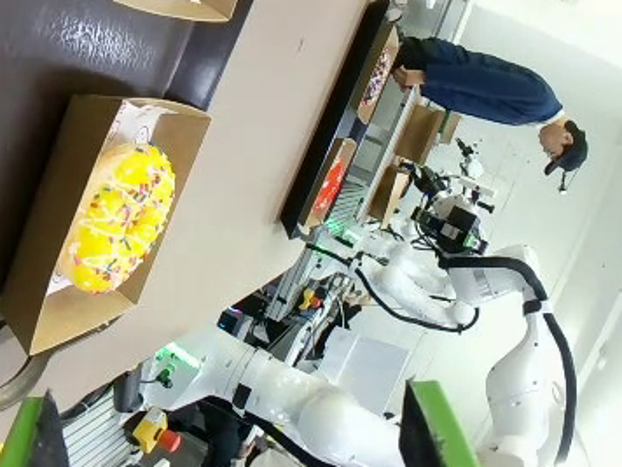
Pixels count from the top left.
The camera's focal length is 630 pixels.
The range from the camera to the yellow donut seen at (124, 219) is 13.9 inches.
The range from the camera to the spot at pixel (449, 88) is 104.5 inches.
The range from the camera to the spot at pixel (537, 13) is 179.6 inches.
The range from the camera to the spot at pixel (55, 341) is 13.1 inches.
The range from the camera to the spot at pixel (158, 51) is 14.7 inches.
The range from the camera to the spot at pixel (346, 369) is 112.4 inches.
